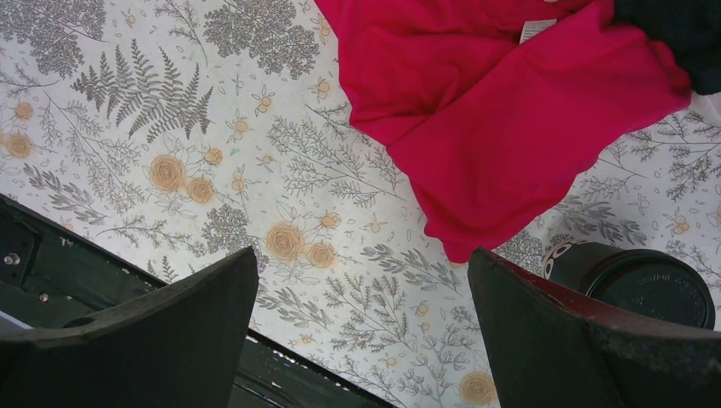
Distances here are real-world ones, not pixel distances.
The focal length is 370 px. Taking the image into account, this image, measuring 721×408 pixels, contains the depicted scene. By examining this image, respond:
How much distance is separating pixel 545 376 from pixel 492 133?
272mm

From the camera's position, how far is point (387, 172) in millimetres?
370

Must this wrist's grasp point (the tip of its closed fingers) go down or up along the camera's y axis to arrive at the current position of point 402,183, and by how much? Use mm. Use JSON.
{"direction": "up", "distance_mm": 44}

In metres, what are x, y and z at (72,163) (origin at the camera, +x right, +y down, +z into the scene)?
(-0.322, -0.049, 0.402)

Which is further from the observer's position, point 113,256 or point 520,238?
point 113,256

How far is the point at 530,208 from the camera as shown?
0.340 metres

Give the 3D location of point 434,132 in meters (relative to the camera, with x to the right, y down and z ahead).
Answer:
(0.062, -0.068, 0.326)

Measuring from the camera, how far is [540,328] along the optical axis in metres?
0.088

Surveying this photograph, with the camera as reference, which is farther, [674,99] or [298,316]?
[298,316]

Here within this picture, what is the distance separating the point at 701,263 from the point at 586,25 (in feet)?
0.860

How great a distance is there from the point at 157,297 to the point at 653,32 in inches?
14.29

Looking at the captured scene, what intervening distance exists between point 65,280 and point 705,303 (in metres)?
0.601

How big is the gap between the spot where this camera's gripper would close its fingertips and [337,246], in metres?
0.239

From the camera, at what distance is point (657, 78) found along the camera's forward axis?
0.933ft

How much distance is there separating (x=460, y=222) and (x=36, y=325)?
1.639 feet

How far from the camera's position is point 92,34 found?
14.92 inches

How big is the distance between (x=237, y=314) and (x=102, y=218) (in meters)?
0.377

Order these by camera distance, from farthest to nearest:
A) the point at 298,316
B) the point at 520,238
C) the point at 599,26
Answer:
the point at 298,316 → the point at 520,238 → the point at 599,26

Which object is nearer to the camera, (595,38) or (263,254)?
(595,38)

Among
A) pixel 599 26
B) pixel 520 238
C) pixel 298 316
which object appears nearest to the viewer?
pixel 599 26

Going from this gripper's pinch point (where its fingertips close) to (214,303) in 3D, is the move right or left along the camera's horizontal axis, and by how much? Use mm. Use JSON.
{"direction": "left", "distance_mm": 43}

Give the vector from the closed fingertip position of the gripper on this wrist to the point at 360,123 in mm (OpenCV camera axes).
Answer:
(-3, -99, 200)

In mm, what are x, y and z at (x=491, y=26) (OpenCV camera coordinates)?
(113, -161, 324)

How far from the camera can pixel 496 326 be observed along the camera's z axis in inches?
4.62

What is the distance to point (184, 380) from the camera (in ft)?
0.293

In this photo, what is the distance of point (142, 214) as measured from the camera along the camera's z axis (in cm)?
40.2

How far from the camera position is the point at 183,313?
0.292 ft
